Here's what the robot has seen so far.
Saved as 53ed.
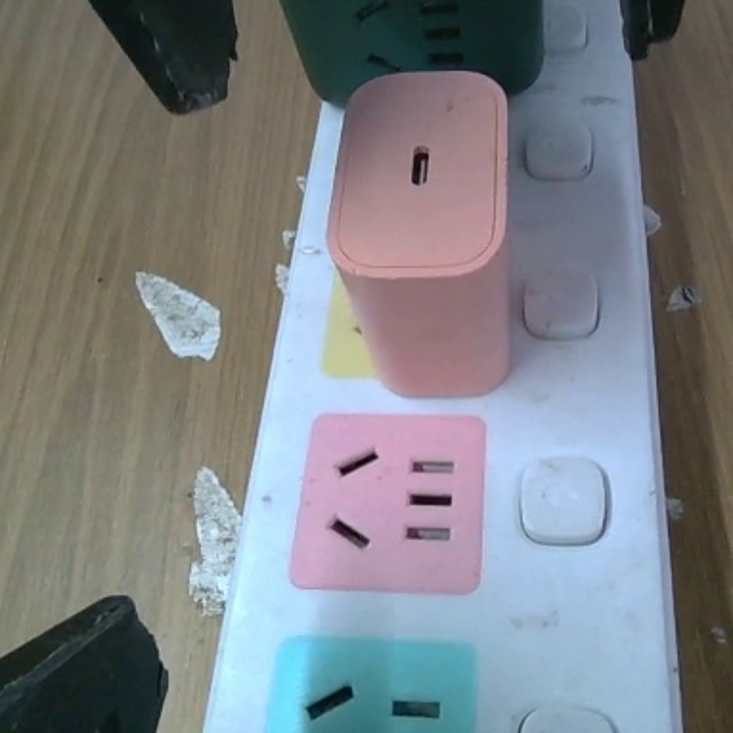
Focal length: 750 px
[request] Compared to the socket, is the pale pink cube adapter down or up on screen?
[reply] up
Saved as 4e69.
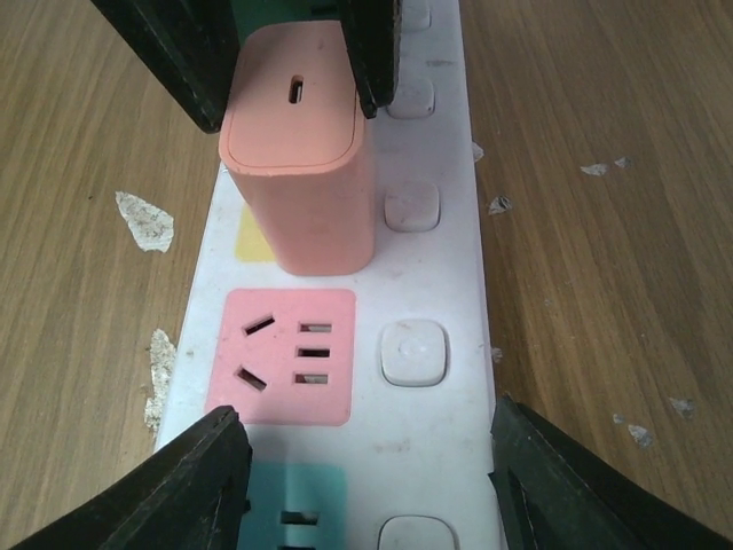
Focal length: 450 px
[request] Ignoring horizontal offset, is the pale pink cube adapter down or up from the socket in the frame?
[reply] up
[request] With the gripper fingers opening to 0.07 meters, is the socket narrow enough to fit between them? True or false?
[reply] True
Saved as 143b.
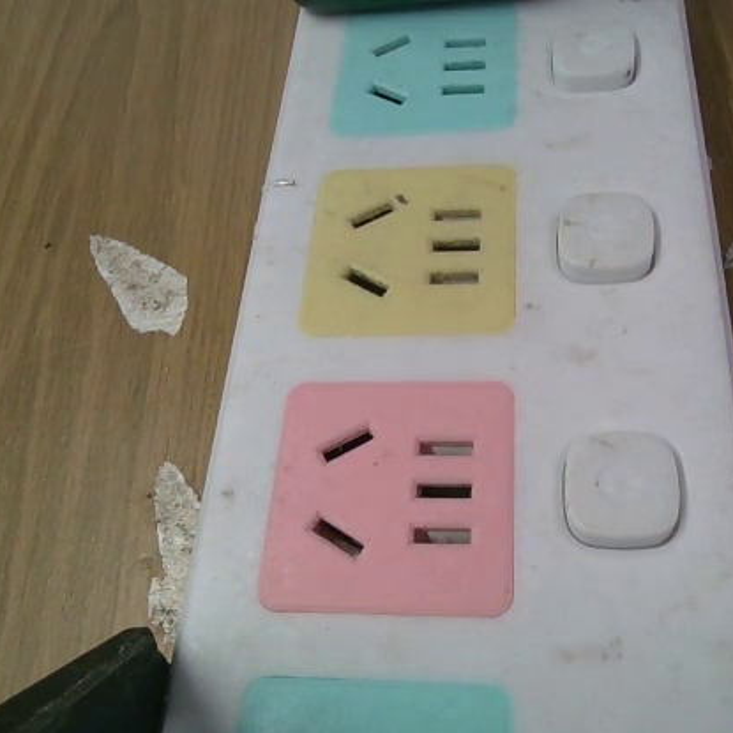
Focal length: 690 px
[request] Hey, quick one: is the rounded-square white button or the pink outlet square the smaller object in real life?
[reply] rounded-square white button
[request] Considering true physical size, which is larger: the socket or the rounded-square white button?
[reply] socket
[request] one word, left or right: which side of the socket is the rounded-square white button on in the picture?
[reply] right
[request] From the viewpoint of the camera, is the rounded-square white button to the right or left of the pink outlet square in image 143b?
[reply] right
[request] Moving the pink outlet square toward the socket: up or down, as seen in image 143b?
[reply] up
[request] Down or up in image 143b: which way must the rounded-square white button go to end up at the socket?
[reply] up
